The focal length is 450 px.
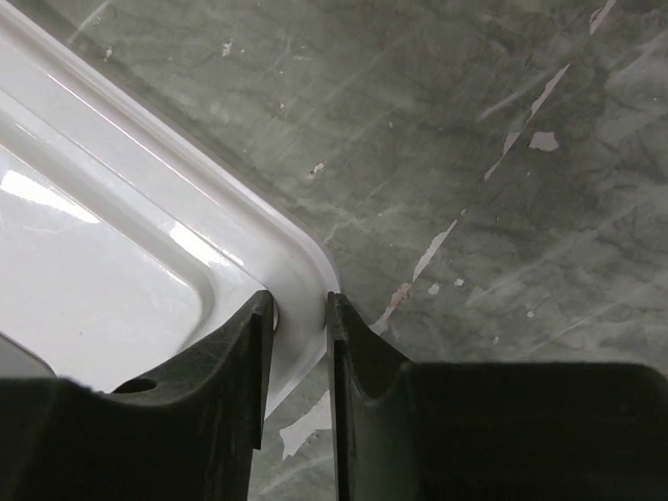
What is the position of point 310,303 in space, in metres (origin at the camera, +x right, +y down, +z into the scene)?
(-0.008, 0.019, 0.160)

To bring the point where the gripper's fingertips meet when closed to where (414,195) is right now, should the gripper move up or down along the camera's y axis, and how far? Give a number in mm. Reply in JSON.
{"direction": "up", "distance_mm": 36}

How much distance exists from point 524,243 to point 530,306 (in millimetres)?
23

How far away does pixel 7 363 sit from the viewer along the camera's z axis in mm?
164

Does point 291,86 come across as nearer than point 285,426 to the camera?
Yes

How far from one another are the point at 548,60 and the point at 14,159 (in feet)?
0.578

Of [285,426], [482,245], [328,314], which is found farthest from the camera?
[285,426]

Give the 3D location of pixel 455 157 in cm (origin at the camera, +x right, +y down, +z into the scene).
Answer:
(4.0, -3.0, 14.9)

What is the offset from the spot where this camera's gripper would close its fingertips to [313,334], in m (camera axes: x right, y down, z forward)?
(0.004, 0.012, 0.015)

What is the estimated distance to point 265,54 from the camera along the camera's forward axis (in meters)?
0.140

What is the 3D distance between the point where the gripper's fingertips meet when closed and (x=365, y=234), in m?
0.033

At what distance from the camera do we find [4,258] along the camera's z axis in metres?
0.154

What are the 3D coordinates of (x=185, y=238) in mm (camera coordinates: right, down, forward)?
(-51, -4, 154)

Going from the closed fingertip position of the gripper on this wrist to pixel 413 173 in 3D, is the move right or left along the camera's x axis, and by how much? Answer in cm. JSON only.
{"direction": "right", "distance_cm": 3.7}

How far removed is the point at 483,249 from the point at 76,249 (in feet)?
0.462

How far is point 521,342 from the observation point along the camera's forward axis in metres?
0.167

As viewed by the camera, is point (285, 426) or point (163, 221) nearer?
point (163, 221)

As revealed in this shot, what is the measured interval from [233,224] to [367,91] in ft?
0.203

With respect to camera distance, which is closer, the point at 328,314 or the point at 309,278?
the point at 328,314

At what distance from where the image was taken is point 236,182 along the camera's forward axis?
0.496ft

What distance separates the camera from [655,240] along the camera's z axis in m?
0.156

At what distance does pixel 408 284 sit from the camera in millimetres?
161

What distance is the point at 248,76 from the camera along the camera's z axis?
0.142 m

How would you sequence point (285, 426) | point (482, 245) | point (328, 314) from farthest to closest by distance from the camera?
1. point (285, 426)
2. point (482, 245)
3. point (328, 314)

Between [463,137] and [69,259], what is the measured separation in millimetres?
140

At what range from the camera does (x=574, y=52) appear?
0.459ft
